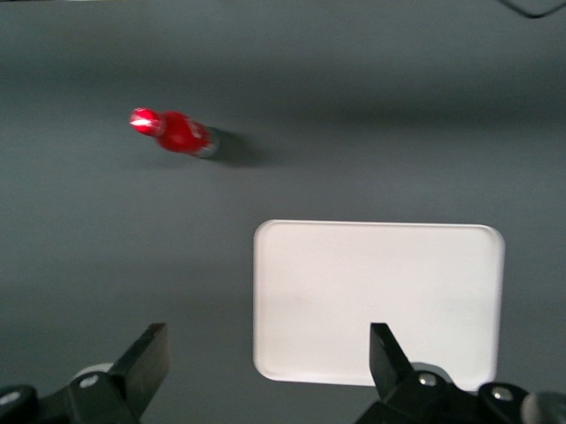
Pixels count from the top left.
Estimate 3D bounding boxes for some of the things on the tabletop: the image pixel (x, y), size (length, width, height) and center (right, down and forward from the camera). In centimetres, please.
- red bottle: [174, 132], [6.1, 4.8, 16.1], [-13.5, -10.4, 46.3] cm

